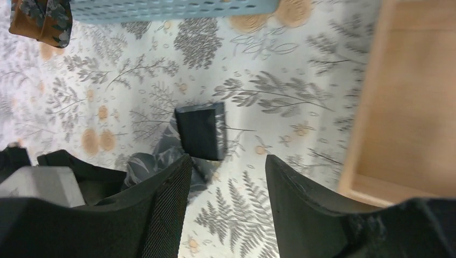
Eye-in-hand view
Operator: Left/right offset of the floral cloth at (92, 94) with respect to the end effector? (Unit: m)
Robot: 0.195 m to the left.
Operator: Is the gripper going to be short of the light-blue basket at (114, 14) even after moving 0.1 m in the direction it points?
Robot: Yes.
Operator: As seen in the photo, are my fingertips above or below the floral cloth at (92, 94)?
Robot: Below.
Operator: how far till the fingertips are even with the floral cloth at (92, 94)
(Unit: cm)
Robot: 16.9 cm.
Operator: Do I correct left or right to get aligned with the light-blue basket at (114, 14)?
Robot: Left.
